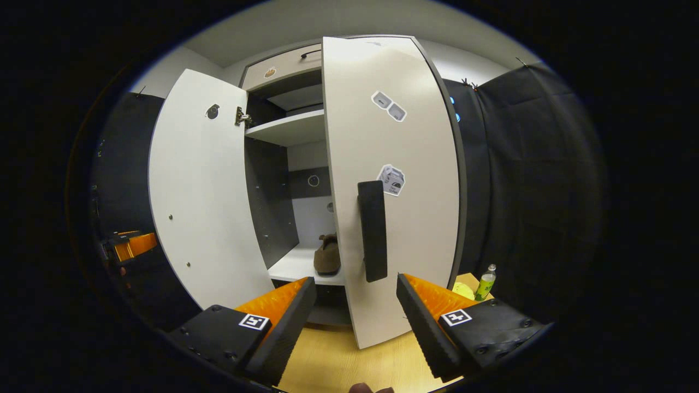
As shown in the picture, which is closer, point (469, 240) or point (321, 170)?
point (321, 170)

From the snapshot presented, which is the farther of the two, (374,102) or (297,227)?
(297,227)

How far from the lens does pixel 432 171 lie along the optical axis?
303 millimetres

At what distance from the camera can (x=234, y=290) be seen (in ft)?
0.870

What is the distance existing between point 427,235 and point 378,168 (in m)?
0.178

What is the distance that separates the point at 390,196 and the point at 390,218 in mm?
47

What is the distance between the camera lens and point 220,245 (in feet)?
0.877

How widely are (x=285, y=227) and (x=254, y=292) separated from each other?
310mm

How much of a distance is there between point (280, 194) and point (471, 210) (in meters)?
1.070

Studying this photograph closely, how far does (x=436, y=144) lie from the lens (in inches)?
11.66

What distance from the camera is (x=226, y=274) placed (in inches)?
10.25

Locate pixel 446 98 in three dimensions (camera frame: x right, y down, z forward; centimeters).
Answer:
(21.0, -25.4, 27.9)

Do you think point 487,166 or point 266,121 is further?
point 487,166

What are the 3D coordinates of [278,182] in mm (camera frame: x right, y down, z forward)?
(-251, -74, 573)

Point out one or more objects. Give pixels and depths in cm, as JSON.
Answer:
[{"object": "green bottle", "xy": [484, 283], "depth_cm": 46.9}]

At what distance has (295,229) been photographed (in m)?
0.686

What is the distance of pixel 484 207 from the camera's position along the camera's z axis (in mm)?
907

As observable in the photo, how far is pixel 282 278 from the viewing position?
16.04 inches
